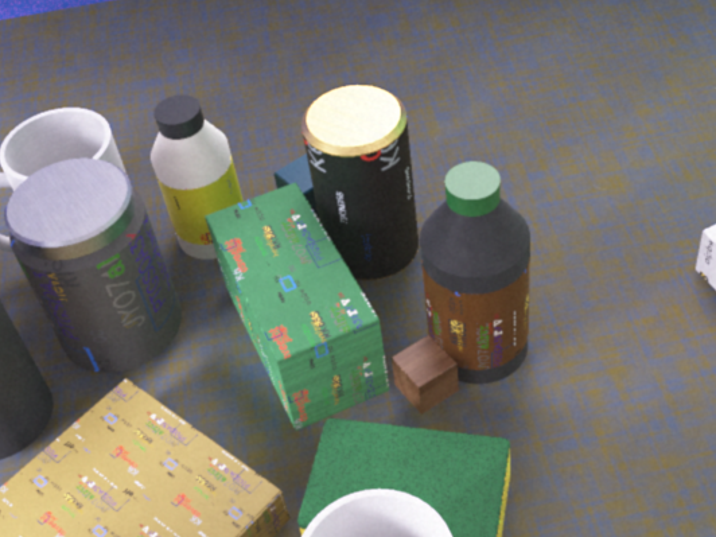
Operator: Give the depth of point column 614, row 513 relative to the camera.
Robot: Roughly 0.586 m.
Operator: Camera distance of the bottle @ column 193, row 171?
Robot: Roughly 0.695 m.
Operator: the depth at point column 409, row 400?
Robot: Roughly 0.652 m.
Operator: What is the depth value of the jar @ column 94, row 264?
Robot: Roughly 0.617 m.
Operator: Kindly provide the distance between the bottle @ column 193, row 171 and point column 477, row 360.
Robot: Roughly 0.223 m.
